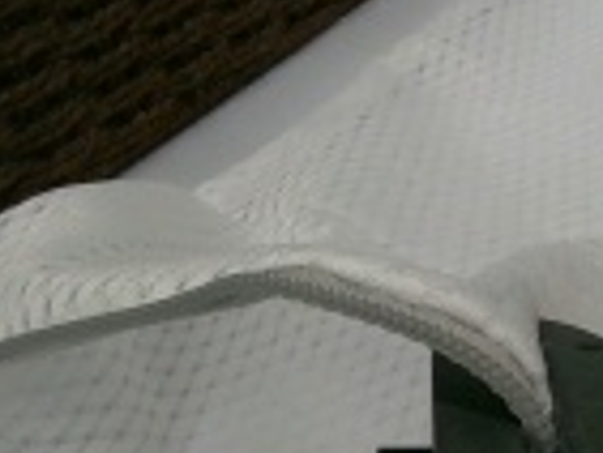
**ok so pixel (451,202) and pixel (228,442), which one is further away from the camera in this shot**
Pixel (451,202).

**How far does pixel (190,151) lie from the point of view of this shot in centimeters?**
31.3 cm.

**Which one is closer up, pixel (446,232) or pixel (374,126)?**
Pixel (446,232).

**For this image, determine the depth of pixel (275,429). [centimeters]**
21.4 cm.

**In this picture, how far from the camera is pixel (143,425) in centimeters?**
21.7 cm.

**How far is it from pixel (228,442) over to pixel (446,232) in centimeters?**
8.7 cm.

